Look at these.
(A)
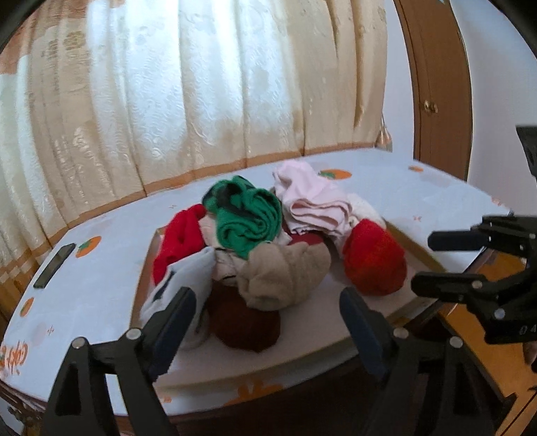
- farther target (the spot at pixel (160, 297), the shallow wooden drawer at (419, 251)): the shallow wooden drawer at (419, 251)
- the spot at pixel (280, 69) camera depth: 0.507 metres
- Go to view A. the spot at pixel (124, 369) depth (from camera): 0.045 metres
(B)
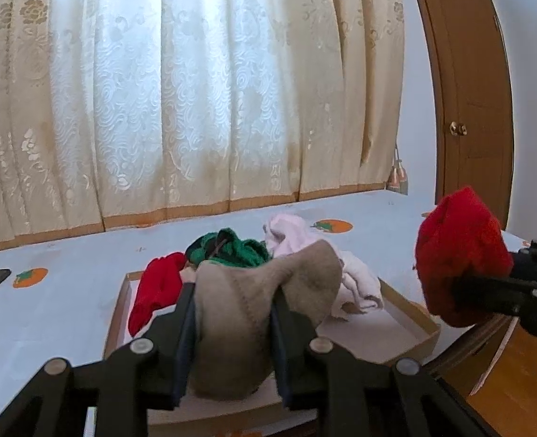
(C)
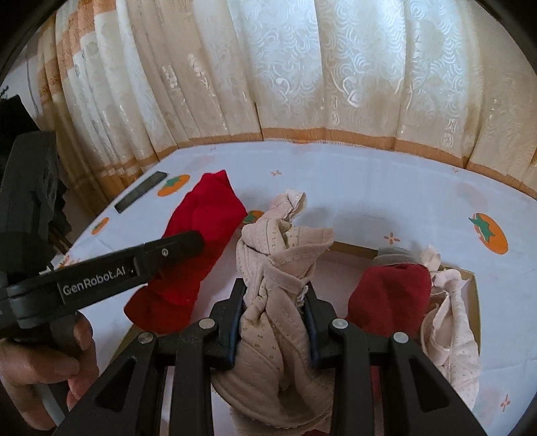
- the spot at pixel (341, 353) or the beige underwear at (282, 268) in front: the spot at pixel (341, 353)
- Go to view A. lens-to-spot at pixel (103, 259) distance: 0.305 metres
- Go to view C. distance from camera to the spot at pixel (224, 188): 0.155 metres
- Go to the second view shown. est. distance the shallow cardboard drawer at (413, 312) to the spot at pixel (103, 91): 0.669 metres
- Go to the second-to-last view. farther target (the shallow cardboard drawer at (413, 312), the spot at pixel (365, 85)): the spot at pixel (365, 85)
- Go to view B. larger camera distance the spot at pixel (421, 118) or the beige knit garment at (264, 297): the spot at pixel (421, 118)
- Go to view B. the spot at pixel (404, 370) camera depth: 0.066 metres
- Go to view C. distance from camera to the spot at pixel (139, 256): 0.080 metres
